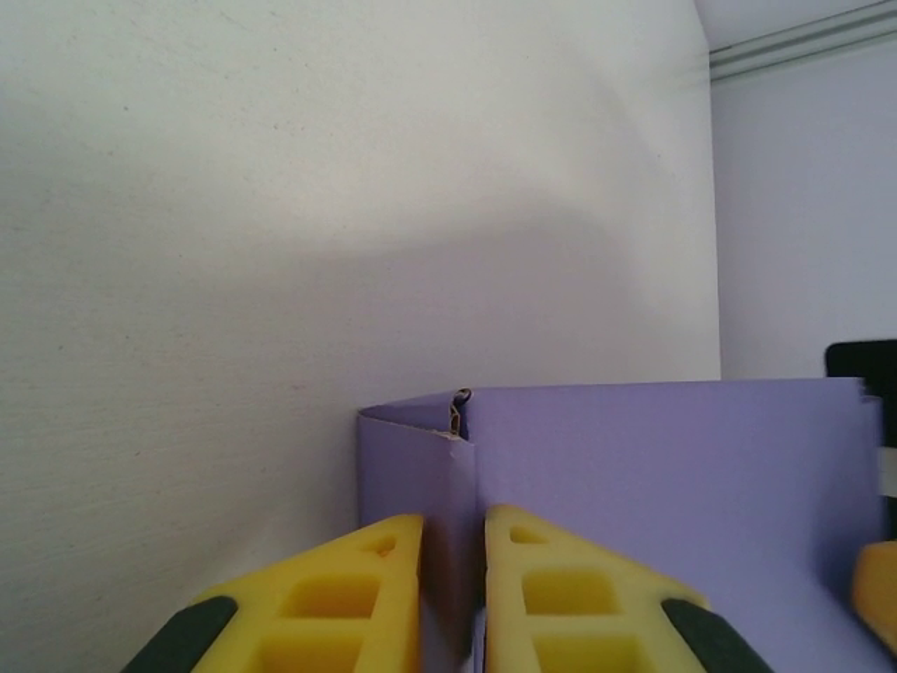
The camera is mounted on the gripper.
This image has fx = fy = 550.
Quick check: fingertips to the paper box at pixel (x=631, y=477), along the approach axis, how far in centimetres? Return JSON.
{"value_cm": 1.7}
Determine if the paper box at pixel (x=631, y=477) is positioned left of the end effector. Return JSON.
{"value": false}
